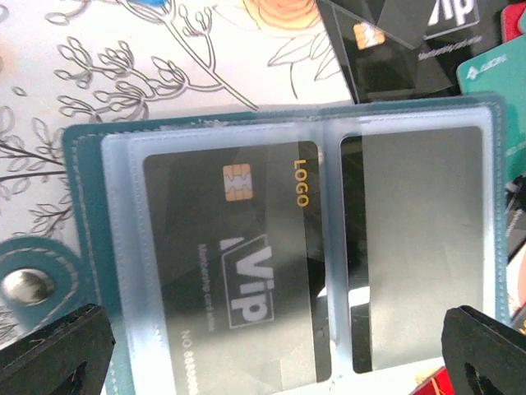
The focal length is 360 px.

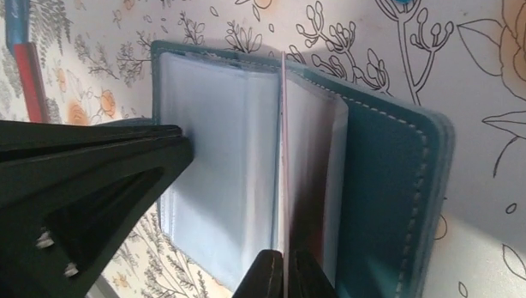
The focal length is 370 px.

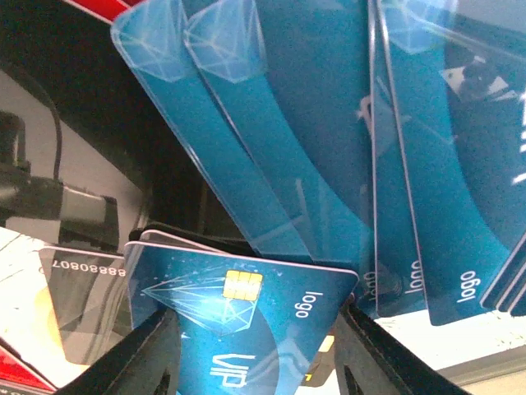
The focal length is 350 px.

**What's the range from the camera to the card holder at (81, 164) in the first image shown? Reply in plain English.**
10.8 cm from the camera.

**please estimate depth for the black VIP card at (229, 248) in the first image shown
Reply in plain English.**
Approximately 11.2 cm.

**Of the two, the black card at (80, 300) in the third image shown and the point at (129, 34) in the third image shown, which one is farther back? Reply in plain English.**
The black card at (80, 300) in the third image shown is further.

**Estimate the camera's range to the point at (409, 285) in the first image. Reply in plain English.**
Depth: 12.5 cm.

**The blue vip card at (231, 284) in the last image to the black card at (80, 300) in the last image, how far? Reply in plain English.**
I get 4.1 cm.

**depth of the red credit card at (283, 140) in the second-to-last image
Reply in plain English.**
13.1 cm.

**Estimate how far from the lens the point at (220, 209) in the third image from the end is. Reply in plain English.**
10.9 cm, roughly.

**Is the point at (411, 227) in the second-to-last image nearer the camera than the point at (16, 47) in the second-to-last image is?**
yes

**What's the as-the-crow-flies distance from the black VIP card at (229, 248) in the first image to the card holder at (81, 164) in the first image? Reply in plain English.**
Somewhere around 5.2 cm.

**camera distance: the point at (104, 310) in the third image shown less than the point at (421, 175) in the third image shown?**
no

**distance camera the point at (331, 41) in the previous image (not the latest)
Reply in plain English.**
11.6 cm.

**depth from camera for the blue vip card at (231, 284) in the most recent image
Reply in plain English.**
Close to 8.3 cm.

